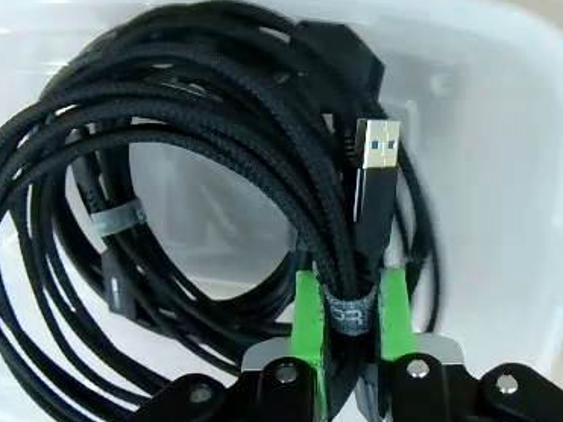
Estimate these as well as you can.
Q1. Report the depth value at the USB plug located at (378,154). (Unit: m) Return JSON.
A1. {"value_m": 0.13}

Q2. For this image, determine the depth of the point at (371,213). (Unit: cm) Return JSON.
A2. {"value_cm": 13}

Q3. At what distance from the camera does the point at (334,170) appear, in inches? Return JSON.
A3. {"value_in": 5}

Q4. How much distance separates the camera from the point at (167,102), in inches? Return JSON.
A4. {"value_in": 5}

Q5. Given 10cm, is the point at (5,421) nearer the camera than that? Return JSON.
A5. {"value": false}

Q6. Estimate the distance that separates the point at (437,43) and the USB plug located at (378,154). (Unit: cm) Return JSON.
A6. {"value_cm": 14}

